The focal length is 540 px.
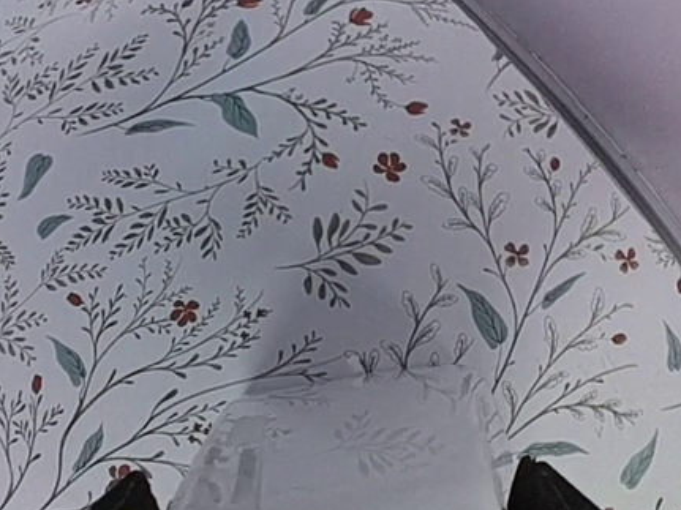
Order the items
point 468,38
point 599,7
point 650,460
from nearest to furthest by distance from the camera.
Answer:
point 650,460 → point 599,7 → point 468,38

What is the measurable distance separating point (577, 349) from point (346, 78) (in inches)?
7.54

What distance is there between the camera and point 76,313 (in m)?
0.258

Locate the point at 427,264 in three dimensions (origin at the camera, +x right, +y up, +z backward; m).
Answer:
(0.042, -0.005, -0.260)

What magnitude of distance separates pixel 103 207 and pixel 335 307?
139mm

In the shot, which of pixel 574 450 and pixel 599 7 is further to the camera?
pixel 599 7

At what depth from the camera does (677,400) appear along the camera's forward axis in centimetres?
23.2

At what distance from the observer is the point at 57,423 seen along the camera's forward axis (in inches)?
9.48

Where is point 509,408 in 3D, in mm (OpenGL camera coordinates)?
(79, -72, -237)

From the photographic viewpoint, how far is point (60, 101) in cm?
30.0

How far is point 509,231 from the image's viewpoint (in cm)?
26.3

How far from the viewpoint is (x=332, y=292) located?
0.258m

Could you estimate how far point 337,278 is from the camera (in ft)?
0.851

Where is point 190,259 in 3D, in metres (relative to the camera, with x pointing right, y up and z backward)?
(-0.076, -0.003, -0.265)

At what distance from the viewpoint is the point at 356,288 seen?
0.846ft

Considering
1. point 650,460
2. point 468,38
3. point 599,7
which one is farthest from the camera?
point 468,38

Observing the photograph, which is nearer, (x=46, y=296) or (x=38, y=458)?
(x=38, y=458)

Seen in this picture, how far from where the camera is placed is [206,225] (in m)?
0.270

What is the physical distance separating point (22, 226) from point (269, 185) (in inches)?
5.85

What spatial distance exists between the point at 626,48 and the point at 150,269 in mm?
286

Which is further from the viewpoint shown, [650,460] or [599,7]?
[599,7]

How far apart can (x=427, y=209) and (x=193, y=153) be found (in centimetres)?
12.9

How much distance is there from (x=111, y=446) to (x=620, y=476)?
24.8 cm
